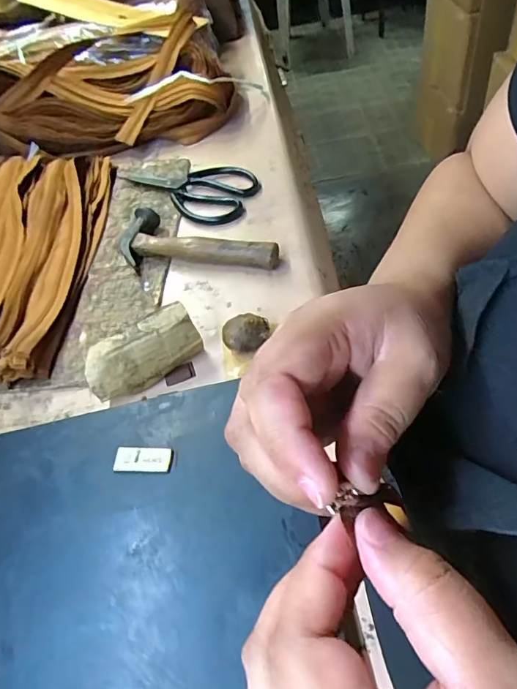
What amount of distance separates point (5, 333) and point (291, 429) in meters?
0.444

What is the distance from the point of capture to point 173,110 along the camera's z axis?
0.718 m

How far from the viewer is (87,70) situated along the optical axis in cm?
77.1

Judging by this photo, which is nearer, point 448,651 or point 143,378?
point 448,651

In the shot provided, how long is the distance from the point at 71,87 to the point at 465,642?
869mm

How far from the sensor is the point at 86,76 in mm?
766

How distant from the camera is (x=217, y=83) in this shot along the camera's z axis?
0.720 m

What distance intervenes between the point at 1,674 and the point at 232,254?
420 millimetres

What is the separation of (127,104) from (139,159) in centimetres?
10.6

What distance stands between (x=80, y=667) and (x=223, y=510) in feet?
0.446

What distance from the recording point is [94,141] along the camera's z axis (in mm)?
743

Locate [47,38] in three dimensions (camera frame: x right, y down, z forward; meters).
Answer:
(-0.335, -0.494, 0.790)

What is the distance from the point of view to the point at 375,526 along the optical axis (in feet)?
0.477

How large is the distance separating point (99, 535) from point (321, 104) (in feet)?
8.428

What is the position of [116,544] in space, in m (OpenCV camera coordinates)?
(-0.109, 0.157, 0.374)

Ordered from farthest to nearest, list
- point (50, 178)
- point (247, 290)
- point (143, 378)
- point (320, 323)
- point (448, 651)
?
point (50, 178), point (247, 290), point (143, 378), point (320, 323), point (448, 651)

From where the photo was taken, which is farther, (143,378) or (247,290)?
(247,290)

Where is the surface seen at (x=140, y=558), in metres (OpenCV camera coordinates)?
(-0.089, 0.164, 0.364)

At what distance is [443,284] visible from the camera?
235mm

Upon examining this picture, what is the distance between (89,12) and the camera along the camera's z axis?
30.98 inches

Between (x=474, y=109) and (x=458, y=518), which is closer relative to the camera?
(x=458, y=518)

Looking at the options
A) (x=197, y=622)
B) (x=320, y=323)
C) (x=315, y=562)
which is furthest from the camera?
(x=197, y=622)

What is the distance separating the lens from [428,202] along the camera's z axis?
32.0cm
